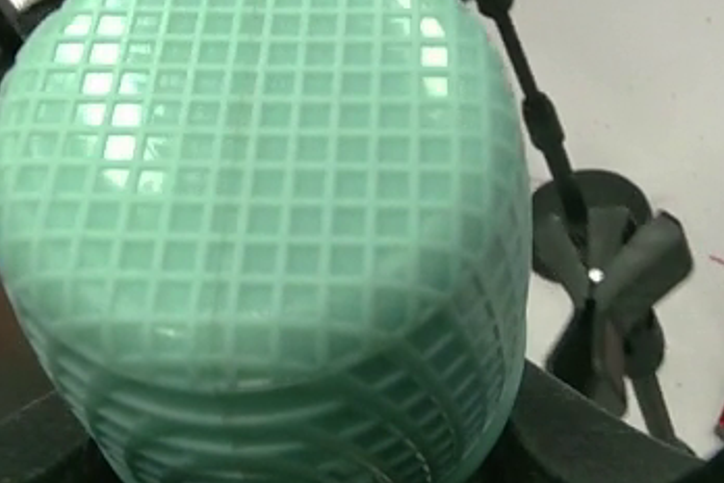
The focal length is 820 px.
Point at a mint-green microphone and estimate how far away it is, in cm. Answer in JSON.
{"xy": [259, 182], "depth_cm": 6.4}
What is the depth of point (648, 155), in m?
0.695
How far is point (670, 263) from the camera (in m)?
0.271
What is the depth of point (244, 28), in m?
0.071
